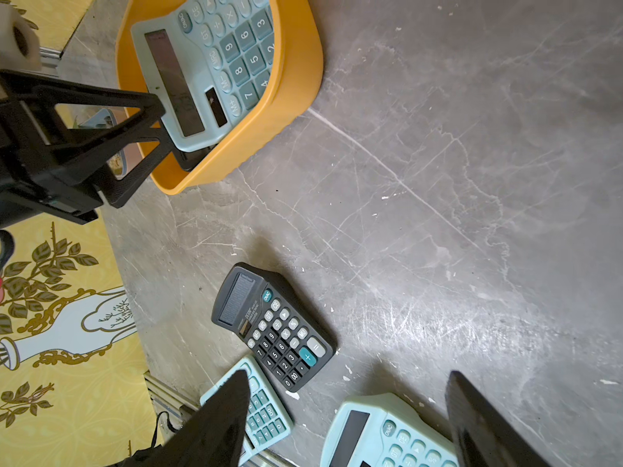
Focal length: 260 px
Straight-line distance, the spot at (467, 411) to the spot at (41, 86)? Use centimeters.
28.9 cm
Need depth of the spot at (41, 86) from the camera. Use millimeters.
196 mm
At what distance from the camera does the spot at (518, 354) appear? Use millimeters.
178 mm
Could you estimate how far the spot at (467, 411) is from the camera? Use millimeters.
72 mm
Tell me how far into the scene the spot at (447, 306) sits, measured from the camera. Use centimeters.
20.5 cm
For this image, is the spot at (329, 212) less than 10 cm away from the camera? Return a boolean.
false
